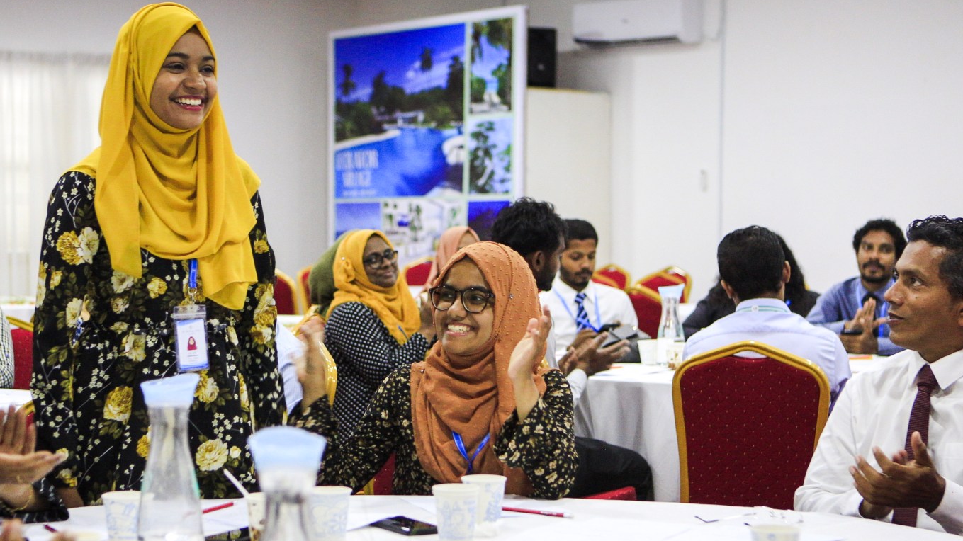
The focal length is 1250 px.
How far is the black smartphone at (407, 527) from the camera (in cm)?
211.5
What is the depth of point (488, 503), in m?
2.13
